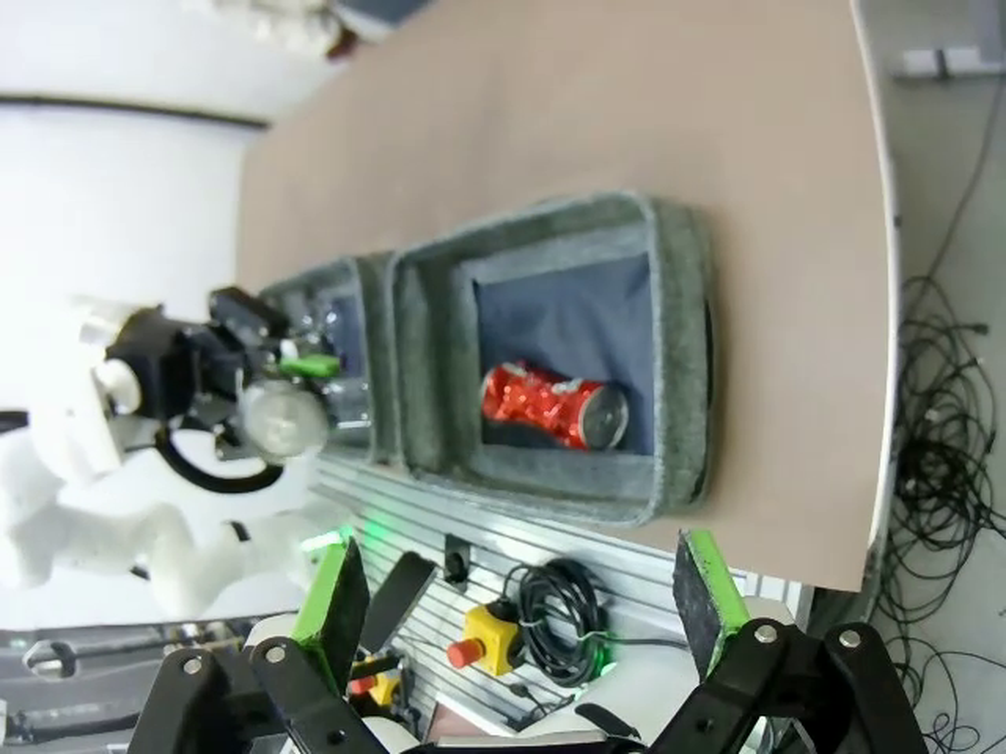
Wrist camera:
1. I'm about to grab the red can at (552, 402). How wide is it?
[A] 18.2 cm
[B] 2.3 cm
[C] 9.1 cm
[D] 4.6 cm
[D] 4.6 cm
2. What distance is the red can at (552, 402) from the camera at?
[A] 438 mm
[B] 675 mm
[A] 438 mm
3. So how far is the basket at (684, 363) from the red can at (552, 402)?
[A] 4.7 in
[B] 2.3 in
[A] 4.7 in
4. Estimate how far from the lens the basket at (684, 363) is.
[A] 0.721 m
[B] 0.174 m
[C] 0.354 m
[C] 0.354 m
